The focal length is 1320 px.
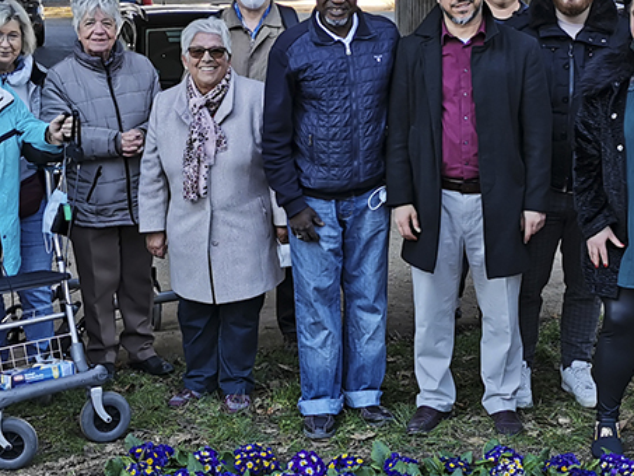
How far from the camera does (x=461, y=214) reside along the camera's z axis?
575 cm

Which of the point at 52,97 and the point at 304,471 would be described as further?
the point at 52,97

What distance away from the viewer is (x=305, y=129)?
589cm

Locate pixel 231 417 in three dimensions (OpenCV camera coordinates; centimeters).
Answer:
(-40, 84, 614)

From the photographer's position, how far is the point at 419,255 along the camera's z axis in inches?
227

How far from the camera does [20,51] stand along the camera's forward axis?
6231 mm

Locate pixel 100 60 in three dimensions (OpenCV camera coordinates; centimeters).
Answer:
(-106, -87, 646)

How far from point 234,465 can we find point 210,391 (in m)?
1.36

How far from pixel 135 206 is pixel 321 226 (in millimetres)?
1155

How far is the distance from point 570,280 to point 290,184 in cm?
154

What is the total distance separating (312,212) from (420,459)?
3.91ft

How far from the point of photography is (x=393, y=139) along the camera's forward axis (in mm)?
5758

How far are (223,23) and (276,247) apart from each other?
109 cm

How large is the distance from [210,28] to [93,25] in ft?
2.09

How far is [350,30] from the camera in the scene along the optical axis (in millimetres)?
5831

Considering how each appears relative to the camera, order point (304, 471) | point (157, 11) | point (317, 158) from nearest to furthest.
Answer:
1. point (304, 471)
2. point (317, 158)
3. point (157, 11)

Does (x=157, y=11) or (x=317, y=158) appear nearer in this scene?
(x=317, y=158)

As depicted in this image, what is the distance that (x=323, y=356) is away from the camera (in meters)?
6.04

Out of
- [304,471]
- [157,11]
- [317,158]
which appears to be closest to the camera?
[304,471]

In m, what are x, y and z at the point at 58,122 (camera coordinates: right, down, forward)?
(-1.16, -0.52, 5.92)

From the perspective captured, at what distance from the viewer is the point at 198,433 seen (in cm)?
599

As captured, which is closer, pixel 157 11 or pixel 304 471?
pixel 304 471

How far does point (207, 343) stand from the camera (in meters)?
6.44
